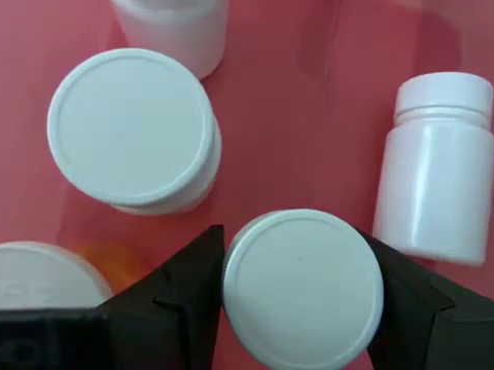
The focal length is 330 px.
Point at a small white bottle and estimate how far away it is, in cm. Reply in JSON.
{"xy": [432, 217], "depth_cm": 11.6}
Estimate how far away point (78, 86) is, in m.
0.074
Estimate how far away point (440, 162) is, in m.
0.119
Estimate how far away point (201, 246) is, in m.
0.088
